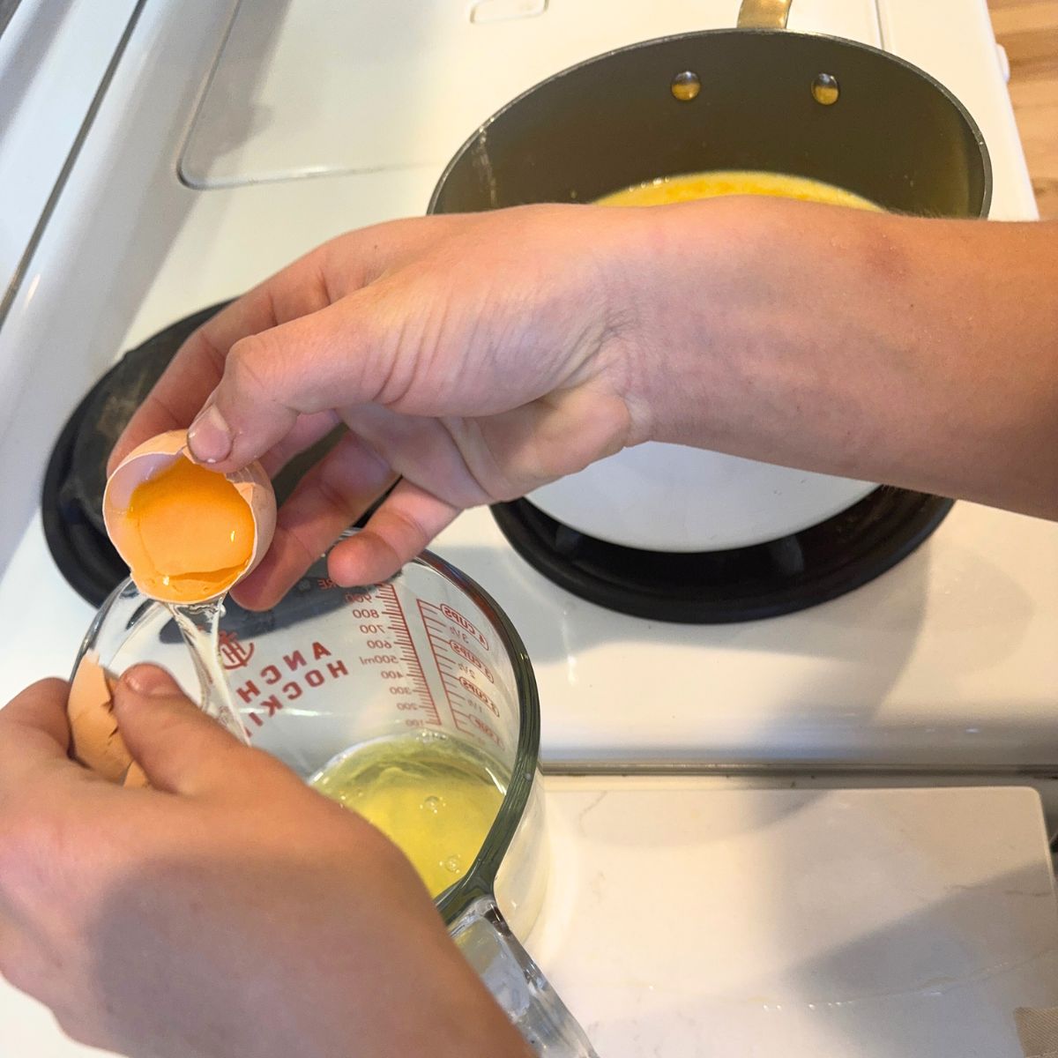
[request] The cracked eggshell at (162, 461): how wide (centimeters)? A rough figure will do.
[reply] 4 cm
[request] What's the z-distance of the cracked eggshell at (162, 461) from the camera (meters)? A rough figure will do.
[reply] 0.38 m
